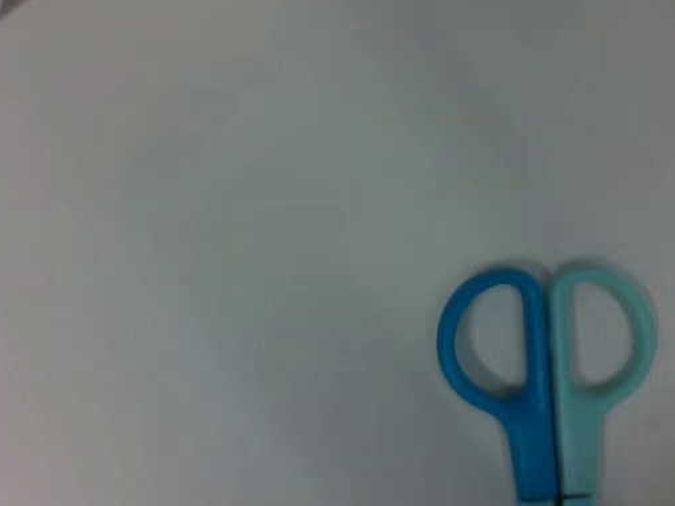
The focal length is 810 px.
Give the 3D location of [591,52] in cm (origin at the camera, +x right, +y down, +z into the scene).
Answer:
(6.3, -5.0, 20.3)

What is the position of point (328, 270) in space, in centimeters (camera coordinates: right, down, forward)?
(-0.2, 0.4, 19.7)

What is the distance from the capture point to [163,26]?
200 millimetres

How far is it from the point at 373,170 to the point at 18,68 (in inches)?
3.49

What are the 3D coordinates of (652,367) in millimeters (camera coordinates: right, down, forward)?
(77, 28, 198)

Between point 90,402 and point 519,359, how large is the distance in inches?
4.07

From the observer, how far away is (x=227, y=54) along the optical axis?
20.0 cm

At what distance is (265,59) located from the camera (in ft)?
0.657

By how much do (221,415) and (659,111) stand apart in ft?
0.431

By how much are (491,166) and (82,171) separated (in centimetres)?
9.9

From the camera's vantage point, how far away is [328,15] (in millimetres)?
201

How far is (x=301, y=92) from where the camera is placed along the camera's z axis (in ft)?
0.656

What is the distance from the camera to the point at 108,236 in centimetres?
19.6

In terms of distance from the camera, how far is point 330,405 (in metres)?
0.195

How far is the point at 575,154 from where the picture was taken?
0.201 metres

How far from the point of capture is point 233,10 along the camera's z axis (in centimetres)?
20.1

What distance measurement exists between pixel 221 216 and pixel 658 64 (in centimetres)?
11.5

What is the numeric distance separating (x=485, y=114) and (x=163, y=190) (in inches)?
3.20
